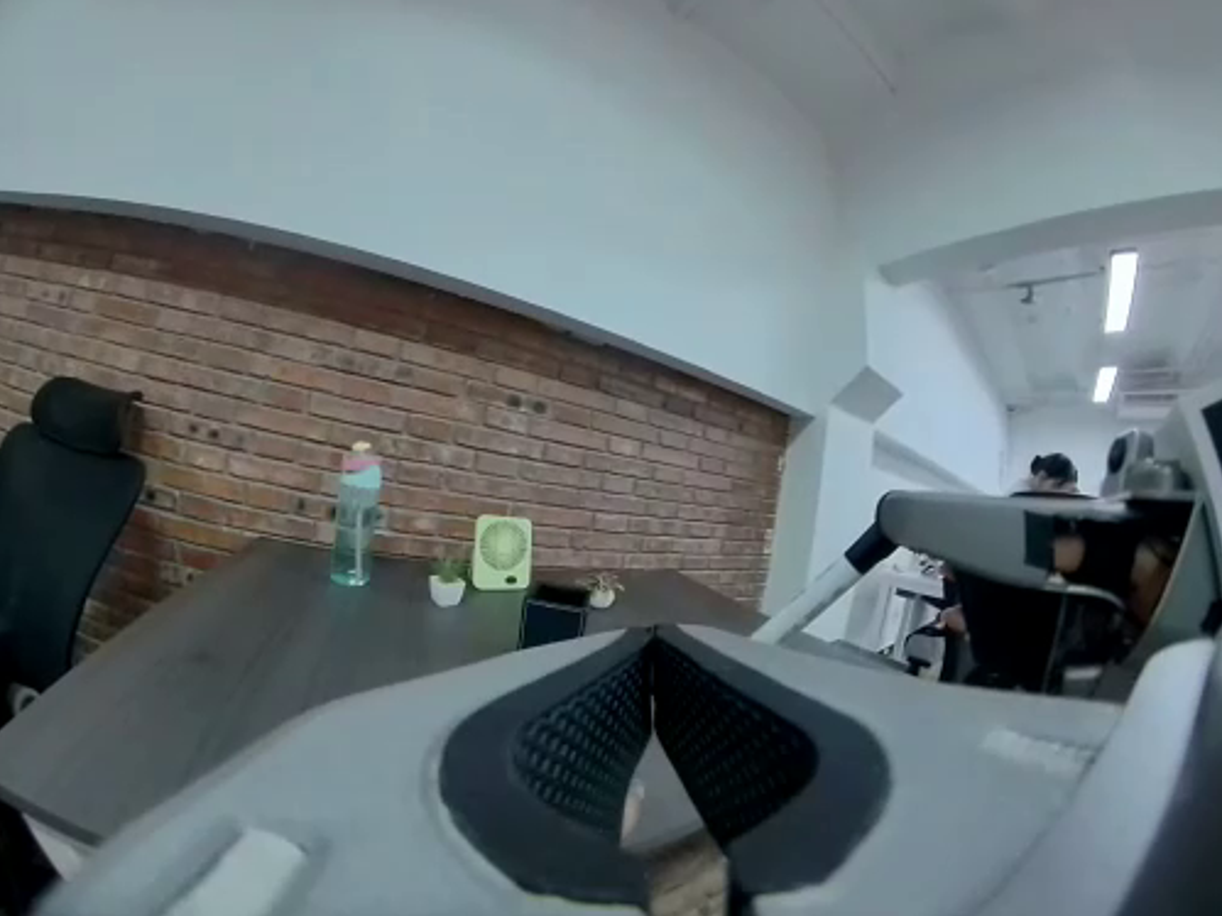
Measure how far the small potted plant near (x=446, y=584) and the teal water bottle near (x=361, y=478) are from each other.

26.0 cm

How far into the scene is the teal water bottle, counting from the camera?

58.6 cm

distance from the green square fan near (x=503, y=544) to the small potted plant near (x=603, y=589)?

25.4 cm

